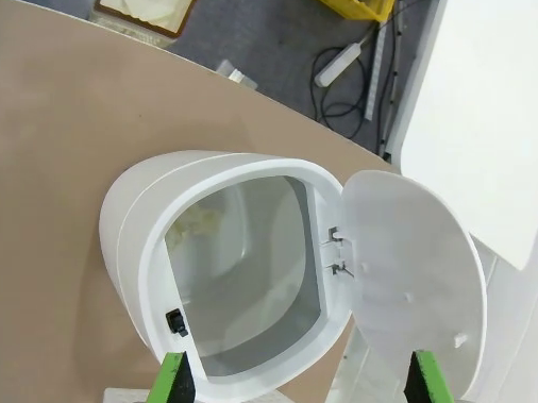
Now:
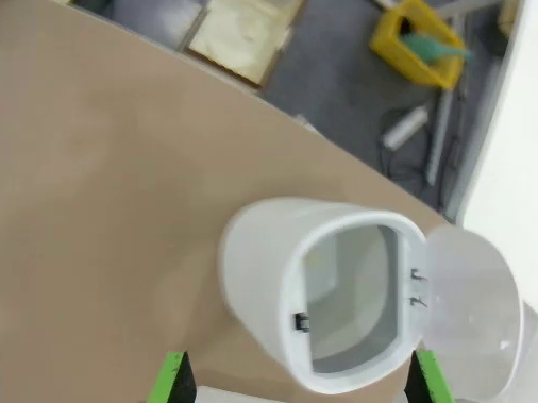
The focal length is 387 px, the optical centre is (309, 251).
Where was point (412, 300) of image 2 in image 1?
[334, 268]
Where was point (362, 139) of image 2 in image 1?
[294, 81]
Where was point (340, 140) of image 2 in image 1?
[271, 83]
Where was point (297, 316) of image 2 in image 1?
[168, 315]
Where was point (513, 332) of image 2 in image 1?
[471, 323]
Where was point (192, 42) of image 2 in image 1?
out of view
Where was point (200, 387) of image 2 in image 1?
[109, 387]
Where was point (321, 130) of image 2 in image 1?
[249, 74]
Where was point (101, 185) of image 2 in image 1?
out of view
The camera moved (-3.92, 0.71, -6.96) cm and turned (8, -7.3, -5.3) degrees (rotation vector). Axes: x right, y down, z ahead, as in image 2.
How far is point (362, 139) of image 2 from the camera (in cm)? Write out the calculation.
In image 1: (294, 81)
Lens distortion: too large to triangulate
Estimated depth ≈ 145.1 cm
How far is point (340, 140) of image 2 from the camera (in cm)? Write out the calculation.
In image 1: (271, 83)
Lens distortion: too large to triangulate
Estimated depth ≈ 140.8 cm
